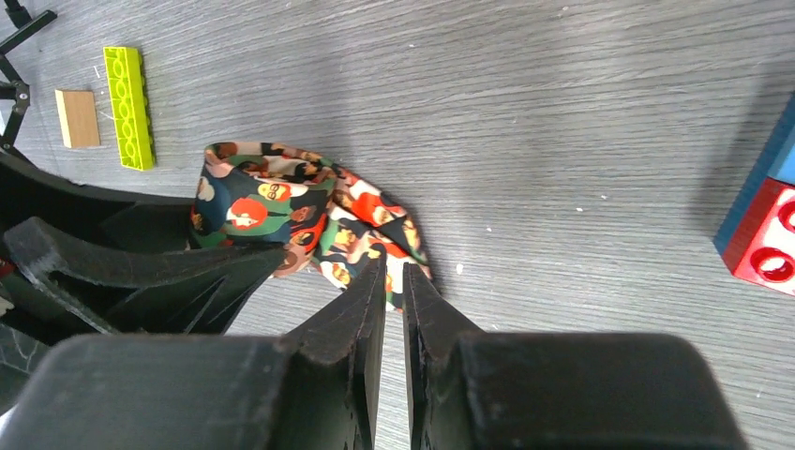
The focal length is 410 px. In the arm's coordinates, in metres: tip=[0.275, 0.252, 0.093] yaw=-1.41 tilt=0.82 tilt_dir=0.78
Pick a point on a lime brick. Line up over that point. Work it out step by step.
Lime brick: pixel (128, 107)
Where the gripper would land: (473, 227)
Error right in the image ≈ -0.289 m
Error up in the image ≈ 0.065 m
Image right, in the arm's axes = (cos(yaw), sin(yaw)) = (cos(-1.41), sin(-1.41)) = (0.160, -0.987)
Image up, in the arm's axes = (-sin(yaw), cos(yaw)) = (0.987, 0.160)
Move = error right * image right + error up * image up = -0.289 * (0.160, -0.987) + 0.065 * (0.987, 0.160) = (0.018, 0.296) m
Target = tip + move = (0.275, 0.252) + (0.018, 0.296) = (0.293, 0.548) m
Length of the move = sqrt(0.018^2 + 0.296^2) = 0.297 m
Lined up before the move (within 0.02 m)? 0.297 >= 0.02, so no
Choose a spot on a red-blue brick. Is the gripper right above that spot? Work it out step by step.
Red-blue brick: pixel (765, 233)
Where the gripper would land: (473, 227)
Error right in the image ≈ 0.110 m
Error up in the image ≈ 0.021 m
Image right, in the arm's axes = (cos(yaw), sin(yaw)) = (cos(-1.41), sin(-1.41)) = (0.160, -0.987)
Image up, in the arm's axes = (-sin(yaw), cos(yaw)) = (0.987, 0.160)
Move = error right * image right + error up * image up = 0.110 * (0.160, -0.987) + 0.021 * (0.987, 0.160) = (0.038, -0.105) m
Target = tip + move = (0.275, 0.252) + (0.038, -0.105) = (0.313, 0.147) m
Length of the move = sqrt(0.038^2 + (-0.105)^2) = 0.112 m
Lined up (within 0.02 m)? 0.112 >= 0.02, so no
